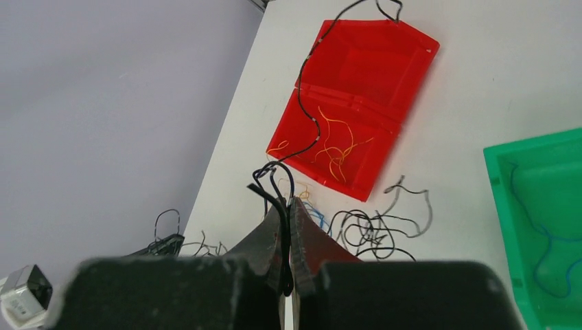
> Could you work out the distance between point (27, 190) and point (520, 152)? Answer in metres. Reply in plain English.
Just about 0.801 meters.
> Could you work out the distance between point (161, 49) and point (214, 250)? Answer in metres. Reply in plain English.
Just about 0.471 meters.
> Could you work out the distance between point (154, 265) and point (397, 166)? Answer in metres. Reply in plain English.
Just about 0.427 meters.
> Tell me the distance between the camera and point (214, 250). Answer in metres. Reply in plain English.
I'd estimate 0.663 meters.
> i need the depth for point (201, 129)
Answer in metres. Reply in plain English.
0.786 meters from the camera.
> In terms of depth, which comes first from the camera: point (397, 166) or point (161, 49)? Reply in plain English.
Point (397, 166), by the look of it.
> Depth to point (27, 190), please. Answer in metres. Reply in plain English.
It's about 0.582 meters away.
> point (520, 152) or point (154, 265) nearer to camera
Reply in plain English.
Point (154, 265).
